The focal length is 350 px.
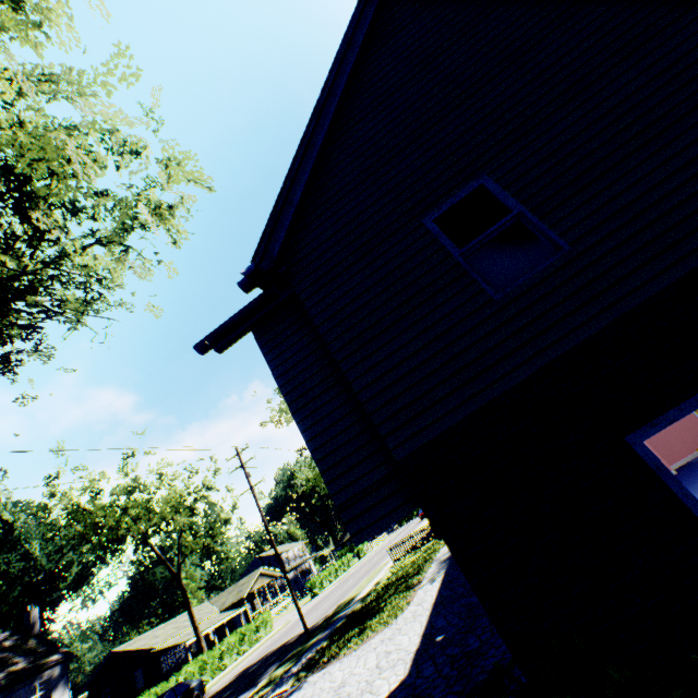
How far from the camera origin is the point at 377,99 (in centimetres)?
589

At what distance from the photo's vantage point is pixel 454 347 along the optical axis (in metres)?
4.27

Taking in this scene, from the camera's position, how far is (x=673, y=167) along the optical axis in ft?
13.0

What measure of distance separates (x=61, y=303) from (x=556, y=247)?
14061 millimetres

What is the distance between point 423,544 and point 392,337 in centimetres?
2865

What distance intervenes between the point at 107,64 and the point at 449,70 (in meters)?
5.64

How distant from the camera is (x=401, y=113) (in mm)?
5613

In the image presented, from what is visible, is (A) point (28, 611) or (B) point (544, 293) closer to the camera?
(B) point (544, 293)

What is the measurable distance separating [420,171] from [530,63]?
2.16m

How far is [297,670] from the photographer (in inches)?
567

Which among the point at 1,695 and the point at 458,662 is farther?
the point at 1,695

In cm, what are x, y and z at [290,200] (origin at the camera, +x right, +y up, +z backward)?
(-90, 229, -537)

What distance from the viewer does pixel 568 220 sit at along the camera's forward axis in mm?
4215

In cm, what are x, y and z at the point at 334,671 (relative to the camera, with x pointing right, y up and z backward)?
(-50, -1092, -1183)

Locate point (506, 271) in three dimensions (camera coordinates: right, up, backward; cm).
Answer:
(651, 322, -1441)

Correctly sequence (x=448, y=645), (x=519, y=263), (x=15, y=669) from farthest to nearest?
1. (x=15, y=669)
2. (x=519, y=263)
3. (x=448, y=645)

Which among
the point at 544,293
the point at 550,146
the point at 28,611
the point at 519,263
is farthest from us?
the point at 28,611

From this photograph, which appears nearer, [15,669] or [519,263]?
[519,263]

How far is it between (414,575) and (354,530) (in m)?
17.4

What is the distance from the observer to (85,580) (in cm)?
5725

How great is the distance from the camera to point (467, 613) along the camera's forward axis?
31.9 feet

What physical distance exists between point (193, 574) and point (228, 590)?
22715 mm

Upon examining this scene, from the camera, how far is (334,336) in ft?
16.1
